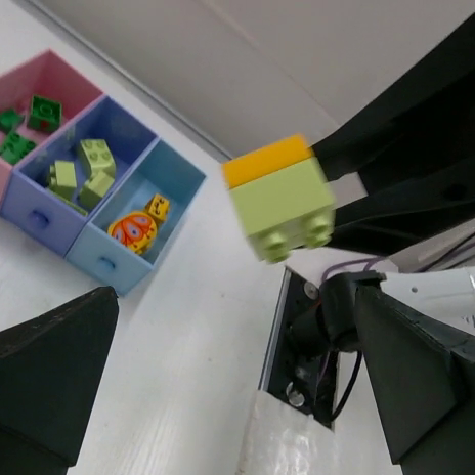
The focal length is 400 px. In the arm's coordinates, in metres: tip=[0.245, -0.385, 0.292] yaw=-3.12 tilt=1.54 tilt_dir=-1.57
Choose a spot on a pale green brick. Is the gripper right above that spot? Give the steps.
Pale green brick: pixel (285, 207)
Where the gripper would land: (48, 435)
Offset right in the image: about -0.002 m
Offset up in the image: about 0.016 m
Image right, in the arm's axes = (cos(yaw), sin(yaw)) = (cos(-3.12), sin(-3.12)) = (-1.000, -0.022)
Image up, in the arm's axes = (-sin(yaw), cos(yaw)) = (0.022, -1.000)
Move = offset right * image right + offset up * image up = -0.002 * (-1.000, -0.022) + 0.016 * (0.022, -1.000) = (0.002, -0.016) m
Target = tip + move = (0.245, -0.385) + (0.002, -0.016) = (0.247, -0.401) m
Distance to move = sqrt(0.002^2 + (-0.016)^2) = 0.016 m
Lined up (within 0.02 m)? 0.016 < 0.02, so yes
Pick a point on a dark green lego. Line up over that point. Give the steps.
Dark green lego: pixel (44, 118)
Where the gripper would land: (48, 435)
Offset right in the image: about -0.102 m
Offset up in the image: about 0.309 m
Image right, in the arm's axes = (cos(yaw), sin(yaw)) = (cos(-3.12), sin(-3.12)) = (-1.000, -0.022)
Image up, in the arm's axes = (-sin(yaw), cos(yaw)) = (0.022, -1.000)
Move = offset right * image right + offset up * image up = -0.102 * (-1.000, -0.022) + 0.309 * (0.022, -1.000) = (0.109, -0.307) m
Target = tip + move = (0.245, -0.385) + (0.109, -0.307) = (0.354, -0.692) m
Distance to move = sqrt(0.109^2 + (-0.307)^2) = 0.326 m
Lined up already (within 0.02 m)? 0.326 >= 0.02, so no
